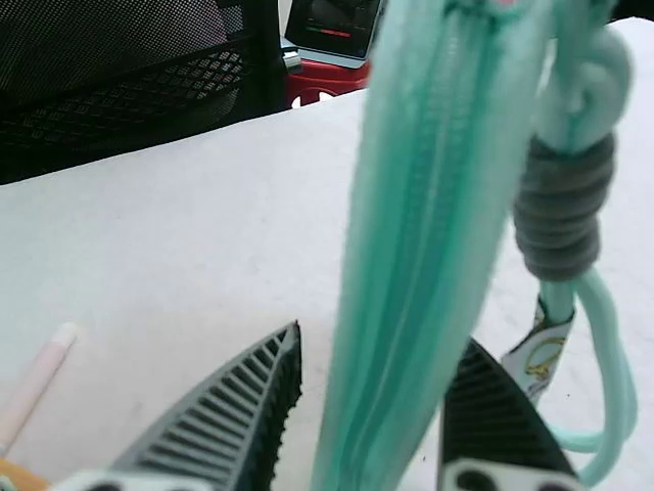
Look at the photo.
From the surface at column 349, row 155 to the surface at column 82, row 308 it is 232 mm.
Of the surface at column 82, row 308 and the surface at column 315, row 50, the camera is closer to the surface at column 82, row 308.
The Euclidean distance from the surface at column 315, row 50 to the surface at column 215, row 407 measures 993 mm.
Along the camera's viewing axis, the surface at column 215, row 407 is 99 mm out.
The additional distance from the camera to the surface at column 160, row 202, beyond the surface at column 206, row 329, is 80 mm.
